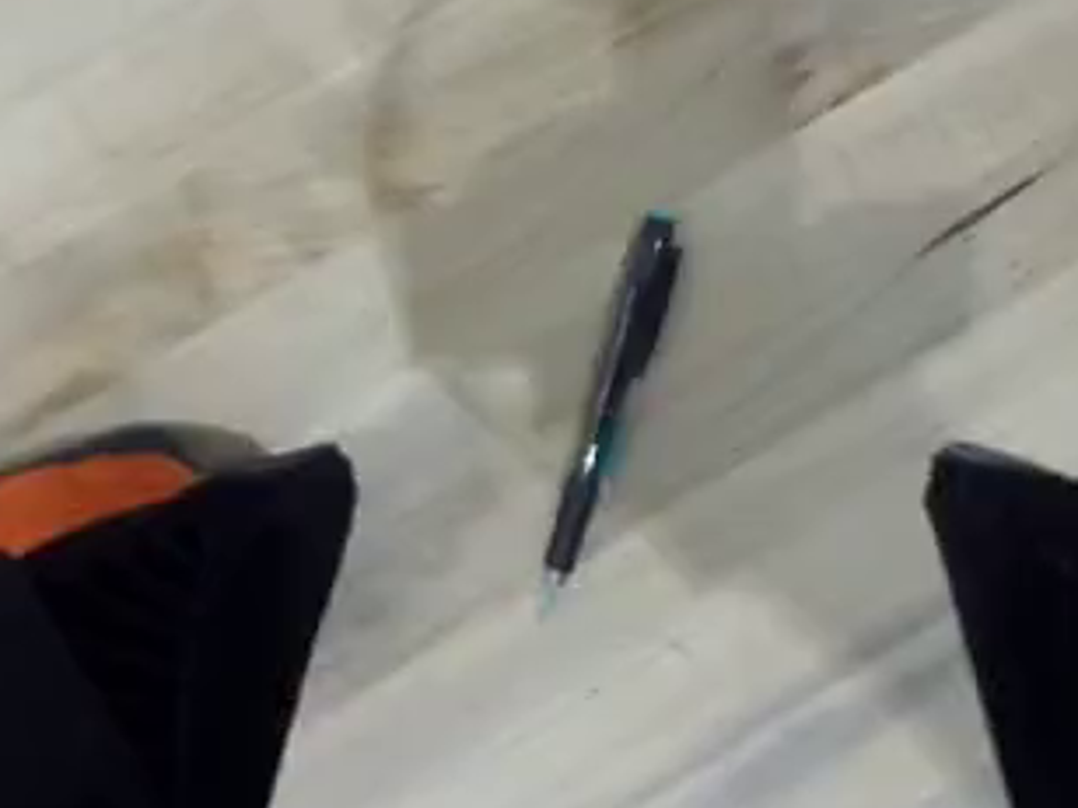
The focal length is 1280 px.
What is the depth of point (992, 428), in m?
0.459
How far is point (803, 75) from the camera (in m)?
0.438
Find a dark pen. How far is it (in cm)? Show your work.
Position in the image: (656, 253)
Edges: (563, 590), (665, 215)
Span in the image = √((665 - 563)² + (590 - 215)²) = 389 px
True span ≈ 13.5 cm
Distance = focal length · true span / span in the image = 1280 · 13.5 / 389 = 44.4 cm
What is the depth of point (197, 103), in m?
0.424
